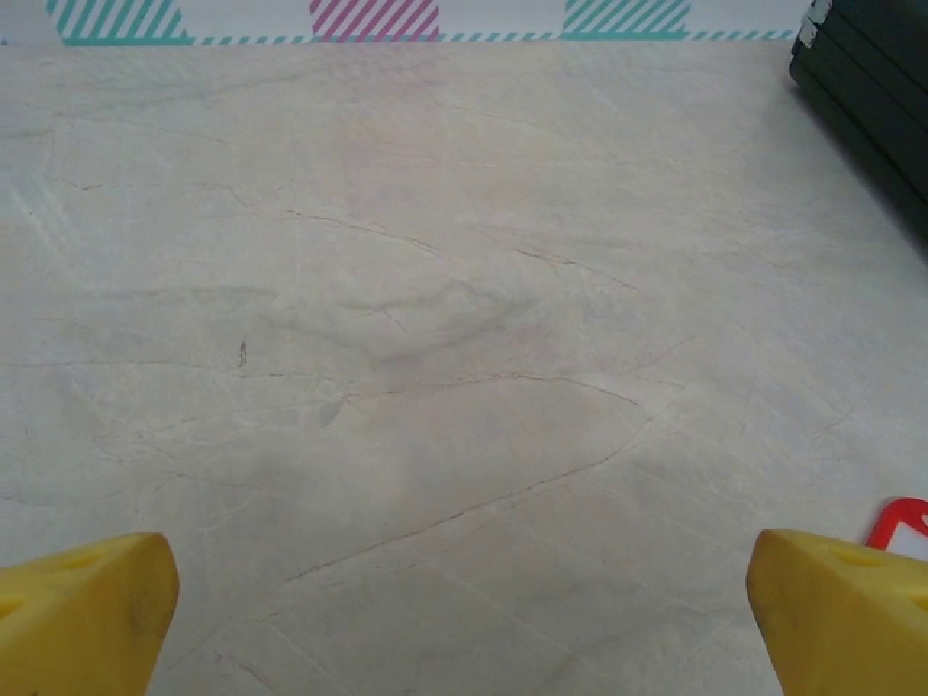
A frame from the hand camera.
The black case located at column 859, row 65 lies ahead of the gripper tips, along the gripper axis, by 9.0 in.
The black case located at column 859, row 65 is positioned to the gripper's right.
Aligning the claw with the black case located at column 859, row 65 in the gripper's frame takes 7.5 in right and 3.0 in up.
